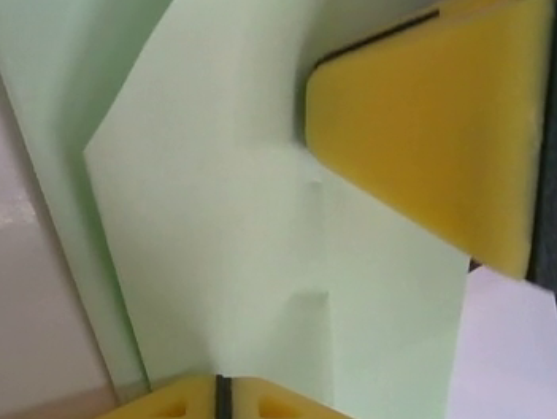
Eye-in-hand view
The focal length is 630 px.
**Question:** How much farther from the camera is the surface at (210, 302) than the surface at (545, 56) (inches)? Answer in JSON.
**Answer:** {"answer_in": 0.9}

**Question:** Between the surface at (376, 270) and the surface at (96, 54), which is nearer the lens? Answer in JSON.
**Answer:** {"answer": "surface at (96, 54)"}

**Question:** Checking: how far is the surface at (451, 235) from my camera right now (inches)? Answer in JSON.
**Answer:** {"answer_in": 3.4}

**Question:** The surface at (275, 27) and the surface at (202, 408): which is further from the camera? Answer in JSON.
**Answer:** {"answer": "surface at (275, 27)"}

